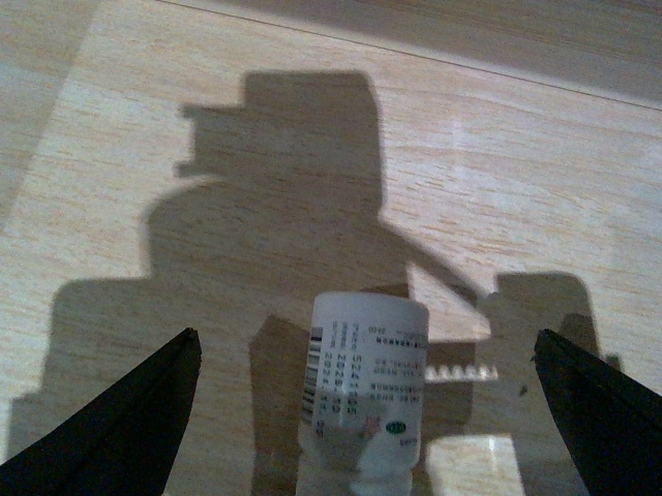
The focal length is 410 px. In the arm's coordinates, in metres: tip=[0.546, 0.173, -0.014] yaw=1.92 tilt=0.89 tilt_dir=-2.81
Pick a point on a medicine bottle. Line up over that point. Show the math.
Medicine bottle: pixel (363, 403)
Going straight down, the gripper lands at: (363, 345)
Offset right in the image ≈ -0.002 m
Offset up in the image ≈ -0.013 m
Image right, in the arm's axes = (cos(yaw), sin(yaw)) = (cos(1.92), sin(1.92)) = (-0.342, 0.940)
Image up, in the arm's axes = (-sin(yaw), cos(yaw)) = (-0.940, -0.342)
Move = offset right × image right + offset up × image up = -0.002 × (-0.342, 0.940) + (-0.013) × (-0.940, -0.342) = (0.013, 0.003) m
Target = tip + move = (0.546, 0.173) + (0.013, 0.003) = (0.559, 0.176) m
Distance to move = √(0.013² + 0.003²) = 0.013 m
Lined up to begin with (within 0.02 m)? 0.013 < 0.02, so yes
